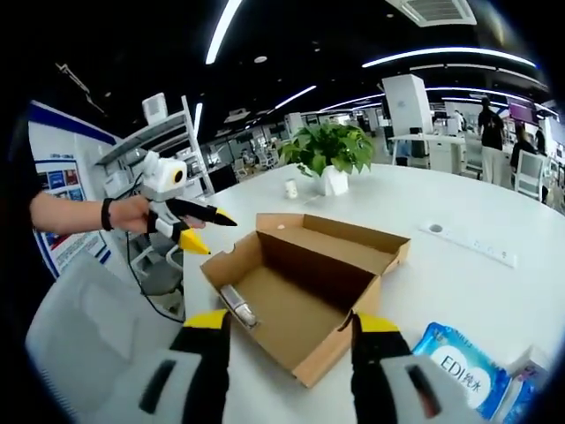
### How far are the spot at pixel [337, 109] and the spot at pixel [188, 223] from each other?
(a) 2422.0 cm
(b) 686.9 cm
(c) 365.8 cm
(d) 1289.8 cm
(b)

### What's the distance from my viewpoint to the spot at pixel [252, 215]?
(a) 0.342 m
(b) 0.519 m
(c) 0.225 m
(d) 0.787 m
(d)

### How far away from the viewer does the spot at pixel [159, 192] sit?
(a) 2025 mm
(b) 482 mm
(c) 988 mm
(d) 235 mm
(d)

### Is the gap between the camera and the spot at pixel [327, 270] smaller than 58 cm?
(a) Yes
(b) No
(a)

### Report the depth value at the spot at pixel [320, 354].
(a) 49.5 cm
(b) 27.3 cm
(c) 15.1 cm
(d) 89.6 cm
(c)

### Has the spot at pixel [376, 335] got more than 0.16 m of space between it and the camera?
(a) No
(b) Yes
(a)

